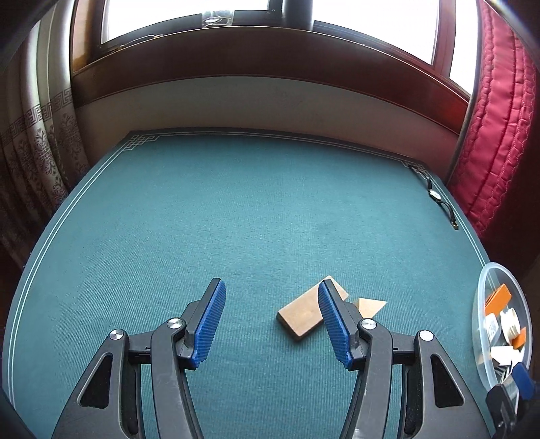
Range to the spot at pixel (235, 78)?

Approximately 0.332 m.

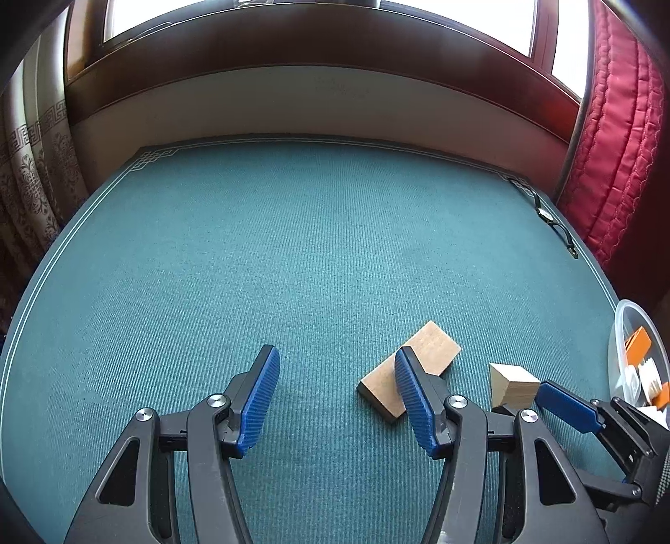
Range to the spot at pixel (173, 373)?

Approximately 0.122 m.

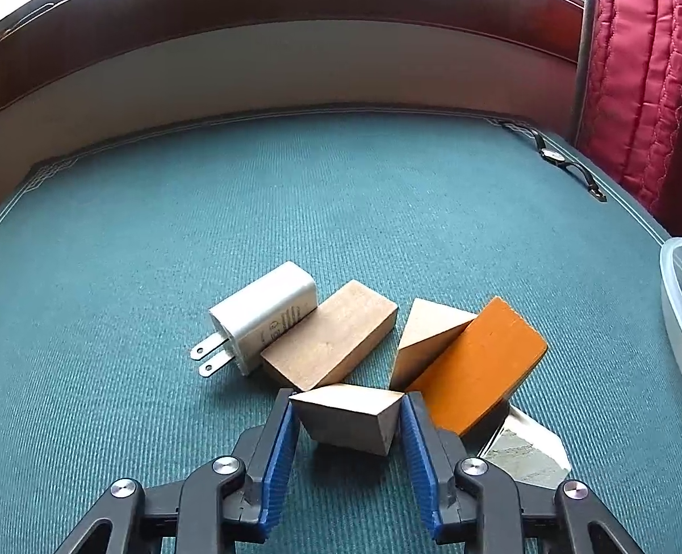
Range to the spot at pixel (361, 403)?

Approximately 0.105 m.

